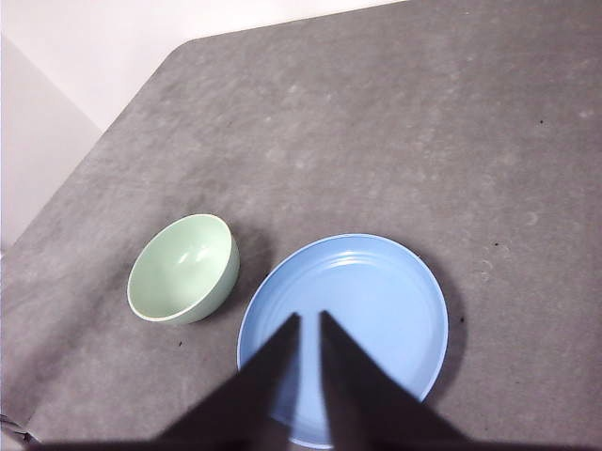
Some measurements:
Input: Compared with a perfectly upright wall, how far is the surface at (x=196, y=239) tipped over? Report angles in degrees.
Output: 40
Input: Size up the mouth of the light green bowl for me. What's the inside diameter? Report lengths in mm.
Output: 132
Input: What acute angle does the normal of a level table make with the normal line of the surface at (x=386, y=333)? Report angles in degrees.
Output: 3
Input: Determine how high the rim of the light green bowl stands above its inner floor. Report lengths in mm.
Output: 52
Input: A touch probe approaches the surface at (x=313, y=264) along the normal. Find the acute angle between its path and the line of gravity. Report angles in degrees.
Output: 43
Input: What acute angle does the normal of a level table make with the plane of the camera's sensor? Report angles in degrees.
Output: 46
